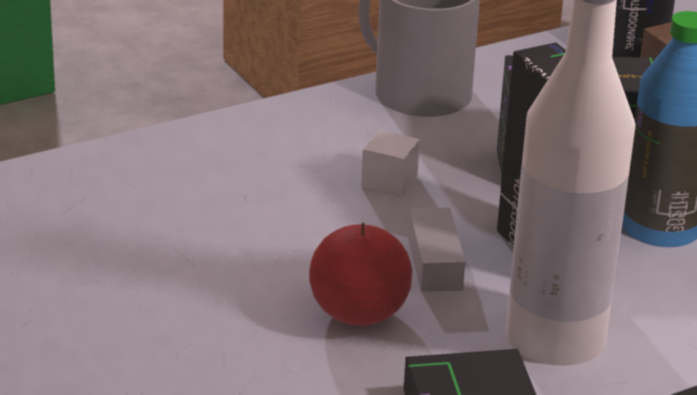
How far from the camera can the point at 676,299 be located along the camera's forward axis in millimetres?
1449

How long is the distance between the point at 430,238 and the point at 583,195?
7.82 inches

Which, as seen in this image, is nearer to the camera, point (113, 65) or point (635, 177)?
point (635, 177)

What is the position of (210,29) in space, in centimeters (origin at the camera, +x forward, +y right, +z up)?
(314.0, -23.3, 28.4)

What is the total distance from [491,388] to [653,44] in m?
0.499

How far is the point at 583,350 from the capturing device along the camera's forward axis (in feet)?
4.490

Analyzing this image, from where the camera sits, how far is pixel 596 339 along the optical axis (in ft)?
4.499

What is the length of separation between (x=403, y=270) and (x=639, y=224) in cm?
23.9

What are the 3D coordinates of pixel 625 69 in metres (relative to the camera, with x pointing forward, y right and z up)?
(1.568, 0.234, 0.108)

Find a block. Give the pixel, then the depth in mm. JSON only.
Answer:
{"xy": [436, 249], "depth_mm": 1448}

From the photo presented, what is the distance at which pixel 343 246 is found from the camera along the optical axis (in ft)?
4.500

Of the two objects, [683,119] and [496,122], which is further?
[496,122]

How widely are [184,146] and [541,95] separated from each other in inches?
16.92

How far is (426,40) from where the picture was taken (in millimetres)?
1640

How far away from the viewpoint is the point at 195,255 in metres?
1.478

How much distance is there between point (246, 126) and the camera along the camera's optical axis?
5.428 feet

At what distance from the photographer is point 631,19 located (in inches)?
68.59
